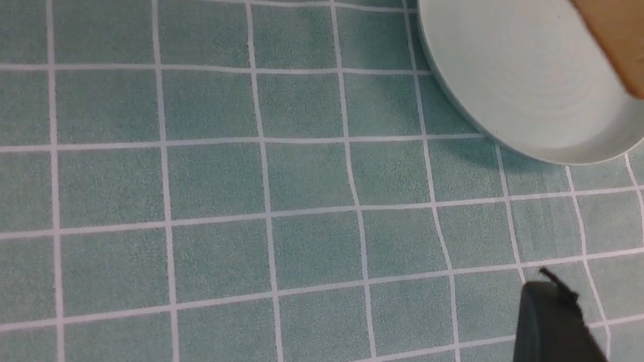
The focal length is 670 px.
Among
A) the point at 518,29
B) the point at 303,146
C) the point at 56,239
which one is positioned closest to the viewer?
the point at 56,239

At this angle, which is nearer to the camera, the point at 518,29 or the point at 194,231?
the point at 194,231

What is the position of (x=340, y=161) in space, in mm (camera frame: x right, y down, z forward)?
(10, -11, 351)

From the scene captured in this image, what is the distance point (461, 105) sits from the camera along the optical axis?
0.366m

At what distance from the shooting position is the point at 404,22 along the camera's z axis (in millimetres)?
381

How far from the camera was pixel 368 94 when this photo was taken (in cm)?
36.4

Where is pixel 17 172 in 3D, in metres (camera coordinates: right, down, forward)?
(-0.130, -0.004, 0.296)

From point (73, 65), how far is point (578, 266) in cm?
29.9

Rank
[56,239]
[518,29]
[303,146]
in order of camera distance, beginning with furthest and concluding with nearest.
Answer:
[518,29]
[303,146]
[56,239]

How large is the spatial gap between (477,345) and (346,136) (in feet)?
0.440

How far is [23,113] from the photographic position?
30.1cm

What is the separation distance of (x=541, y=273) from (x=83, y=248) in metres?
0.247

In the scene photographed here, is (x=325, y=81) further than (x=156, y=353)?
Yes

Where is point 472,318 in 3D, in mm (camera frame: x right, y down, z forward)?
(82, 75, 362)

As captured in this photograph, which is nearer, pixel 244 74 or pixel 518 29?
pixel 244 74

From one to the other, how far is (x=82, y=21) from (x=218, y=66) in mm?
65

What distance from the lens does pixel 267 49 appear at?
34.8 cm

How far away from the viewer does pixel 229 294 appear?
1.040 ft

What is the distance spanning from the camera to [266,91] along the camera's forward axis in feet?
1.126

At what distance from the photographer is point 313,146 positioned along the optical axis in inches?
13.65

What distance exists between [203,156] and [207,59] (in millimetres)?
50

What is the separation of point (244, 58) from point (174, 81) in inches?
1.48

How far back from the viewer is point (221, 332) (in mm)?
313
